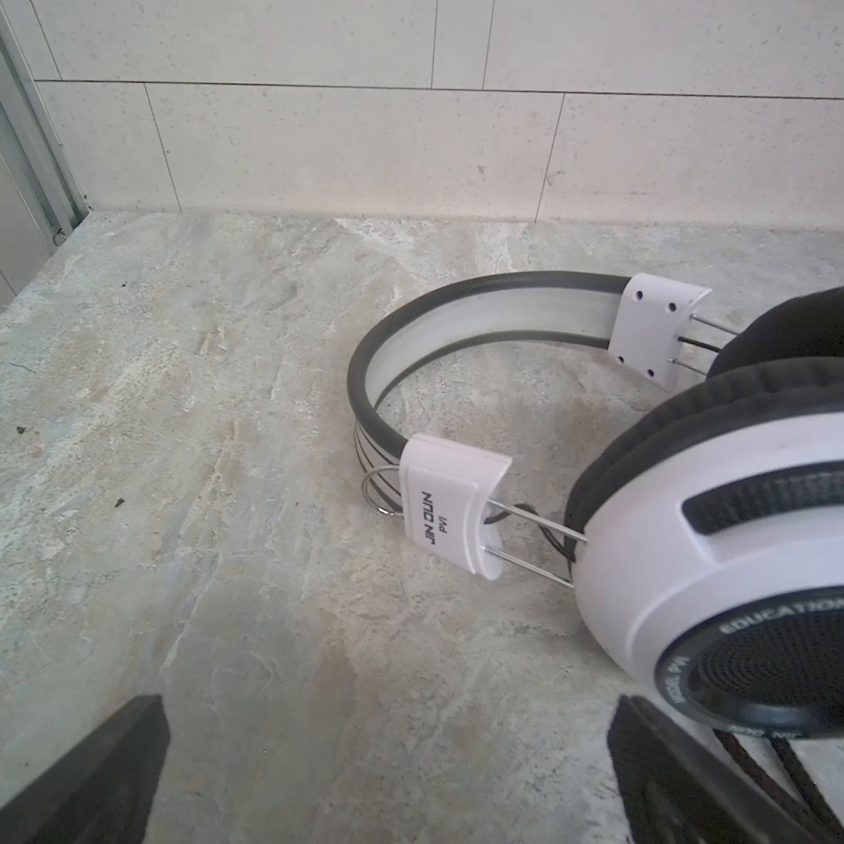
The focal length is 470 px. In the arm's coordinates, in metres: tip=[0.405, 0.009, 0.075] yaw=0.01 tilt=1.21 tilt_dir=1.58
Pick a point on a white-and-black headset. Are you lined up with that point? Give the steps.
White-and-black headset: at (824, 520)
Where the gripper would land if lowered straight down: (380, 790)
Error right in the image: about 0.088 m
Error up in the image: about 0.027 m
Image right, in the arm's axes = (cos(yaw), sin(yaw)) = (cos(0.01), sin(0.01)) = (1.000, 0.010)
Image up, in the arm's axes = (-sin(yaw), cos(yaw)) = (-0.010, 1.000)
Move = error right * image right + error up * image up = 0.088 * (1.000, 0.010) + 0.027 * (-0.010, 1.000) = (0.088, 0.028) m
Target = tip + move = (0.405, 0.009) + (0.088, 0.028) = (0.493, 0.037) m
Distance to move = sqrt(0.088^2 + 0.028^2) = 0.092 m
Lined up (within 0.02 m)? 0.092 >= 0.02, so no
